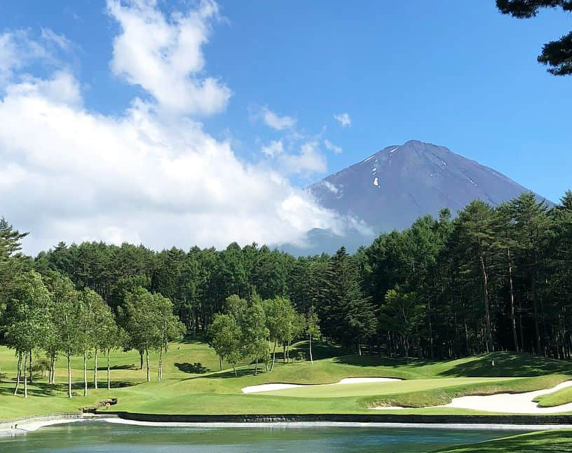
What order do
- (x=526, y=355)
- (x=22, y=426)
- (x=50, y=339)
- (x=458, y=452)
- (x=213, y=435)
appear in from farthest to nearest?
(x=526, y=355) > (x=50, y=339) > (x=22, y=426) > (x=213, y=435) > (x=458, y=452)

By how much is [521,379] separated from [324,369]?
26.9 metres

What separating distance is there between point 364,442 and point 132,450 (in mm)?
11003

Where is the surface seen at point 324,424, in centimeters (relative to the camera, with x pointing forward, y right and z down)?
(3803, 245, 1270)

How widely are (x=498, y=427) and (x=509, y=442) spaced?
15169mm

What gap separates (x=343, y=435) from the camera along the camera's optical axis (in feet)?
106

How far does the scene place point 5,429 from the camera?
37.9 metres

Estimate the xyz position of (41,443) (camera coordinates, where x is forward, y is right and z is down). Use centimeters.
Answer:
(3075, -1270, 1128)

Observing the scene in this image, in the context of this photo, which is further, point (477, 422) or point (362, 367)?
point (362, 367)

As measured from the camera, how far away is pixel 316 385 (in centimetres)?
6400

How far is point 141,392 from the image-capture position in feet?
203

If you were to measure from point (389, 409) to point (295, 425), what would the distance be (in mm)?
6968

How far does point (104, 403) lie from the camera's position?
53.8m

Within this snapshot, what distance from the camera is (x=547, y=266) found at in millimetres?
75962

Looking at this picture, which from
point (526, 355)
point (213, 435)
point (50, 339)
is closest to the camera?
point (213, 435)

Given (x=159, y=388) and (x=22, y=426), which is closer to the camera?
(x=22, y=426)

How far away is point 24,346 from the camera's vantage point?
55307mm

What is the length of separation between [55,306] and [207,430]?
111 ft

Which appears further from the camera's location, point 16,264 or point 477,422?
point 16,264

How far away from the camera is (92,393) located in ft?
204

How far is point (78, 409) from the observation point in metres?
50.3

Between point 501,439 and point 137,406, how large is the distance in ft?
114

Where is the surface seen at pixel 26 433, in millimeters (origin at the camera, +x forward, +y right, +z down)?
(36755, -16132, 12825)
